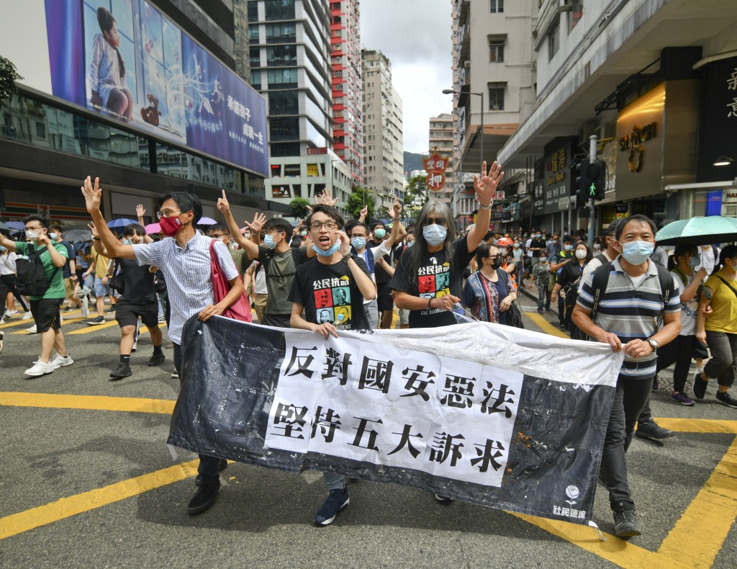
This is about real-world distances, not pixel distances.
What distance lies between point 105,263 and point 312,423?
8.24m

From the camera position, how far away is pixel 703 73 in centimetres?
1119

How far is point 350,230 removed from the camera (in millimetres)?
5805

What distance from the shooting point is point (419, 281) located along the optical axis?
133 inches

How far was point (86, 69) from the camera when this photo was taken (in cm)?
1938

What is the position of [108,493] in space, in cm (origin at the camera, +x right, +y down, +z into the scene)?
(-175, 141, 317)

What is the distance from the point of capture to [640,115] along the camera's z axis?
1291 cm

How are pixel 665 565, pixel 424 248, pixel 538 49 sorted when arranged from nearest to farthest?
pixel 665 565, pixel 424 248, pixel 538 49

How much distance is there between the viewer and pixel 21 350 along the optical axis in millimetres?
7512

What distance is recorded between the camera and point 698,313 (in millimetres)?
4707

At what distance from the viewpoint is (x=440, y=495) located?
2.69m

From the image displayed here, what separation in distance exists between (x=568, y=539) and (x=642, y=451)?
5.07 ft

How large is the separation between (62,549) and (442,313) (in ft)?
8.65

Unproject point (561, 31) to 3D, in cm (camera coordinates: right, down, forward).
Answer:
(869, -1137, 2116)

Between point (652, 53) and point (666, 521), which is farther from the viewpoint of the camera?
point (652, 53)

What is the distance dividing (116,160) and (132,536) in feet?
78.5

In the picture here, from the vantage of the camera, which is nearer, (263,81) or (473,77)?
(473,77)

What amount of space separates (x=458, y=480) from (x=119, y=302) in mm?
5181

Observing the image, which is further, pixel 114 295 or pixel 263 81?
pixel 263 81

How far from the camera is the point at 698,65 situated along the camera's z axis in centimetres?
1115

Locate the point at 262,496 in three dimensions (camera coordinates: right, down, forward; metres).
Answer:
(-0.70, 1.39, 3.10)

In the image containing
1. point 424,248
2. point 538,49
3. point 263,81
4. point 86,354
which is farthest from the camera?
point 263,81

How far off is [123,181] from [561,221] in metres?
20.5
